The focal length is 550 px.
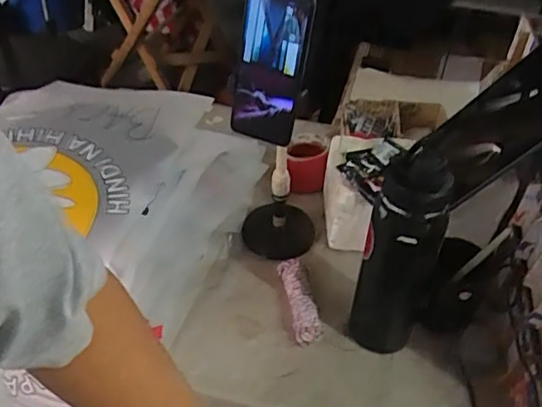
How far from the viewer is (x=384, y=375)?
670 millimetres

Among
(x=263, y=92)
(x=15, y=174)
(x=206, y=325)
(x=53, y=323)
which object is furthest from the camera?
(x=206, y=325)

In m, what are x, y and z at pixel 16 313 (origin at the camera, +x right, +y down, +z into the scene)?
(-0.148, 0.064, 0.319)

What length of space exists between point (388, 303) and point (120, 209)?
355 millimetres

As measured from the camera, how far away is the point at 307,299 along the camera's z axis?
73.0 cm

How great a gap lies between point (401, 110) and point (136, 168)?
0.565m

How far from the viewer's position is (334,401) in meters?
0.641

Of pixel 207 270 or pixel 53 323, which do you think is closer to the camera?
pixel 53 323

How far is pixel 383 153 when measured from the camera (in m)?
0.803

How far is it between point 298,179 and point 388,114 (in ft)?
0.809

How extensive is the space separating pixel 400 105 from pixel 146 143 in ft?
1.686

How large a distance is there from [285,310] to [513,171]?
35.3 centimetres

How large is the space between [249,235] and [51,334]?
516 millimetres

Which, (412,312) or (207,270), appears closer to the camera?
(412,312)

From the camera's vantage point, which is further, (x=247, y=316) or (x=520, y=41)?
(x=520, y=41)

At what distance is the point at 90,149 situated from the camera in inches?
28.99

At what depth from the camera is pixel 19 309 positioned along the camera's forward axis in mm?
319

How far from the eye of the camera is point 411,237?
0.567 meters

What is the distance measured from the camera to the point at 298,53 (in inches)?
23.39

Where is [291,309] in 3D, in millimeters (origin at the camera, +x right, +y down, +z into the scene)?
(27, 138, 725)

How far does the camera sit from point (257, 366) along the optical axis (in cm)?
67.6

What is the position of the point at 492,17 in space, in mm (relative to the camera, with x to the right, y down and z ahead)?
(535, -448, 1351)

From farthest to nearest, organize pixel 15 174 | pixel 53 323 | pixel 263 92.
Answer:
pixel 263 92 → pixel 53 323 → pixel 15 174
